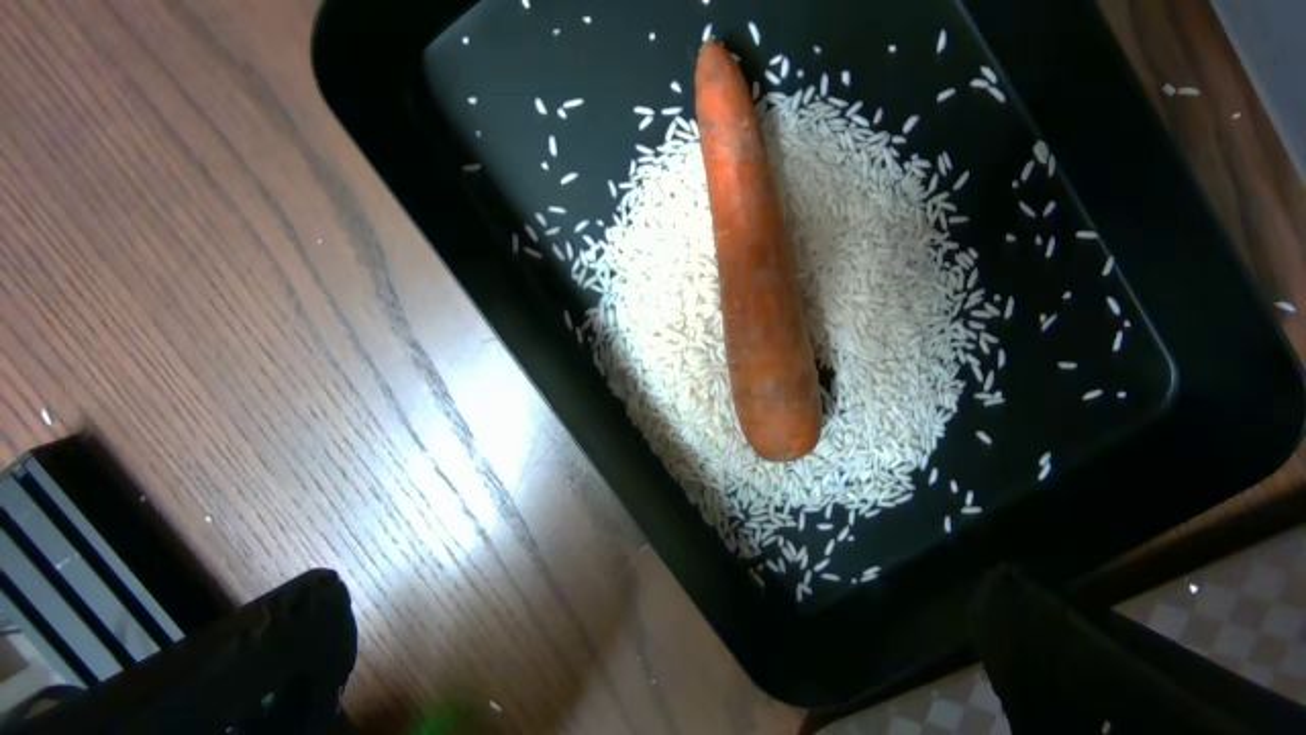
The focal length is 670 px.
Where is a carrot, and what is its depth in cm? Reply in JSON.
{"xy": [768, 346], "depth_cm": 20.9}
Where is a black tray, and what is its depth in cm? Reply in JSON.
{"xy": [1158, 458], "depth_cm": 22.1}
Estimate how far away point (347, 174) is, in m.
0.237
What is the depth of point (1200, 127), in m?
0.210
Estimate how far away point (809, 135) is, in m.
0.218
